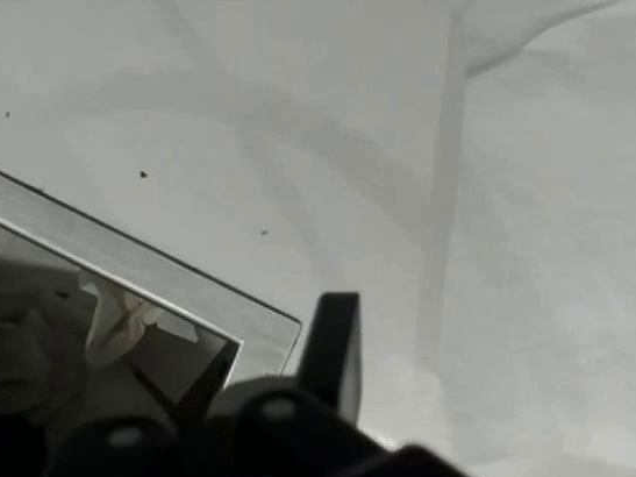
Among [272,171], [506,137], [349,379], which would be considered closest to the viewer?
[349,379]

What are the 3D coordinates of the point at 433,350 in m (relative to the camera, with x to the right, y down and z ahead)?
(0.041, 0.040, 0.299)

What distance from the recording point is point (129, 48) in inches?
12.33

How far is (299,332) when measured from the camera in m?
0.310

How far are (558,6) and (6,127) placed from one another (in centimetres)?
20.3

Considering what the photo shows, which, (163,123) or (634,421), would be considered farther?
(163,123)

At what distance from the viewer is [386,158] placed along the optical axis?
29.3 cm

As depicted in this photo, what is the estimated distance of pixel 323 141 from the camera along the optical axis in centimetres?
29.9

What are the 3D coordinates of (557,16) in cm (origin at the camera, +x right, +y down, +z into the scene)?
(7.8, -7.2, 27.0)

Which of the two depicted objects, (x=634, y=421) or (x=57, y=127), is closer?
(x=634, y=421)

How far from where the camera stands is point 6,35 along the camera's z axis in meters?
0.325

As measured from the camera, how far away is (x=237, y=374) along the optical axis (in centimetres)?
31.7

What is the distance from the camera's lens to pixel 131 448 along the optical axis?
0.108 metres

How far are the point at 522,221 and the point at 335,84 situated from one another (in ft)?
0.261

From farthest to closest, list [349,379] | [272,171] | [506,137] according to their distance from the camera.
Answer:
[272,171] > [506,137] > [349,379]

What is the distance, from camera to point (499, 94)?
0.917 feet

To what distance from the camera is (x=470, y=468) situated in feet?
0.991

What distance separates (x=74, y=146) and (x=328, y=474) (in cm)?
25.0

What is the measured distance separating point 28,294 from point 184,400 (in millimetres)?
130

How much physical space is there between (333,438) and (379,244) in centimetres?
19.1

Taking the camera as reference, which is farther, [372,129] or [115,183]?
[115,183]

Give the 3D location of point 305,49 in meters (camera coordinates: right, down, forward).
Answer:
(-0.004, -0.065, 0.296)

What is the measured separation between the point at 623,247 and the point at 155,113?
0.560 feet
